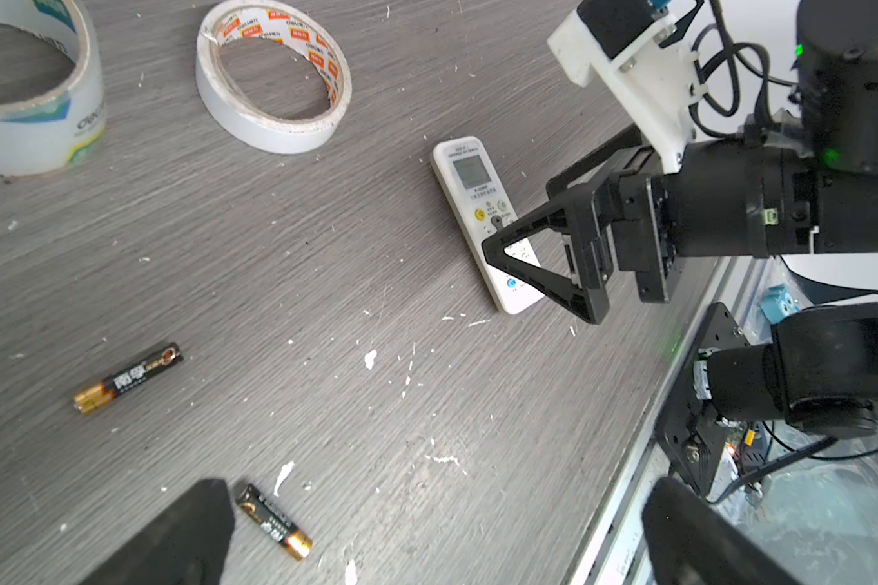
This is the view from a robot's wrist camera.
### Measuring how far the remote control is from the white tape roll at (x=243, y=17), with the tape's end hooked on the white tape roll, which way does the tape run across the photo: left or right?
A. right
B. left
A.

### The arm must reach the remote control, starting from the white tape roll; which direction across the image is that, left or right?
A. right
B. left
A.

